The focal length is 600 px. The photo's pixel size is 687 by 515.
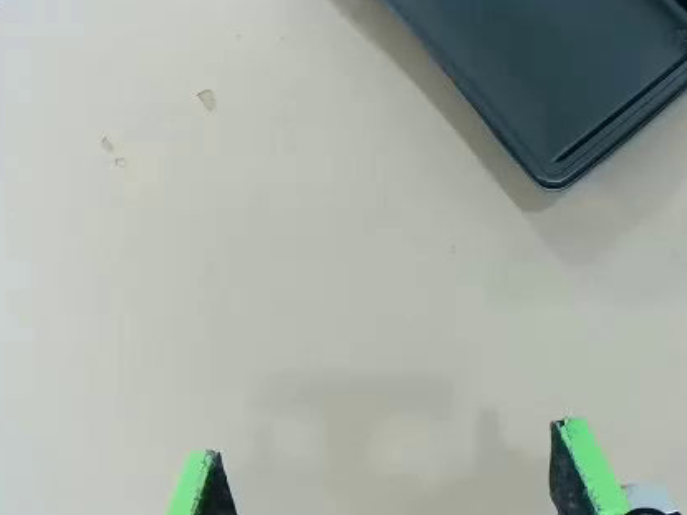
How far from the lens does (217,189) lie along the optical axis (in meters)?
0.272

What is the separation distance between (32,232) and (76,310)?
0.173ft

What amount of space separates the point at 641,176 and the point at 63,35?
31.7cm

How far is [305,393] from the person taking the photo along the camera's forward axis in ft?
0.819

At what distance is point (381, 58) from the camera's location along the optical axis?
0.269m

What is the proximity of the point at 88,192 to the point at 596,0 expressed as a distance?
0.881 ft

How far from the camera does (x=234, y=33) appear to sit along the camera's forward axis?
11.26 inches

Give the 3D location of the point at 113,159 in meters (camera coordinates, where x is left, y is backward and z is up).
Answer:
(0.117, -0.286, 0.049)

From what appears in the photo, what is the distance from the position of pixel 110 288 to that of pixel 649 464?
25.7 centimetres

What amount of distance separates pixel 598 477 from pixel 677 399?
0.479 ft

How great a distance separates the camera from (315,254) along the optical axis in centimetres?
25.9

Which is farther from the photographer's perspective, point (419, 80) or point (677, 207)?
point (419, 80)

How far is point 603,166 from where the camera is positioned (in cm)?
24.3

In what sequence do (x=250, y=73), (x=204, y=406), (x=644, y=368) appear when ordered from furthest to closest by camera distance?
(x=250, y=73)
(x=204, y=406)
(x=644, y=368)

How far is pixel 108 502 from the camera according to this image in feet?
0.843

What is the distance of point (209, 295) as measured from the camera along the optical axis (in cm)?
26.4

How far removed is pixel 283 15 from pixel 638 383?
23.9 cm

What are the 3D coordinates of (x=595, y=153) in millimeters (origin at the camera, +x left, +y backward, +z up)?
(-96, -214, 41)

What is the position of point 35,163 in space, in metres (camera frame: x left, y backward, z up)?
(0.169, -0.296, 0.051)

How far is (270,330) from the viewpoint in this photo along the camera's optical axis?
257 millimetres

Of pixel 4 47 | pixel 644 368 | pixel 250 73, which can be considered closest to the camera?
pixel 644 368

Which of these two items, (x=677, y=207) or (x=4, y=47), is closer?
(x=677, y=207)
